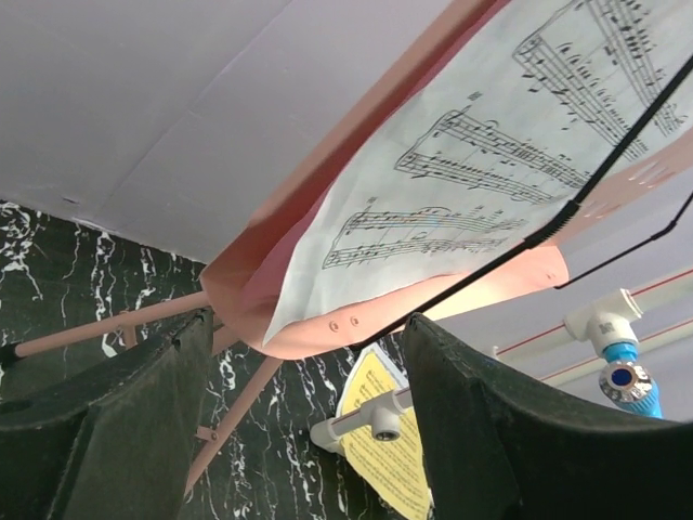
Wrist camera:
### What's the camera depth reading for point (x=576, y=171)? No need to be exact.
23 centimetres

### For the log: distance between point (x=38, y=60) and point (x=666, y=66)? No need to be exact.
49 centimetres

### Which is nearest the camera out of point (x=212, y=295) and point (x=33, y=361)?
Point (x=212, y=295)

### Could you estimate how far point (x=164, y=88) is from the camera? No need to be exact.
48 centimetres

### What's the distance to point (x=666, y=66) from the camera position? No need to be exact.
17 centimetres

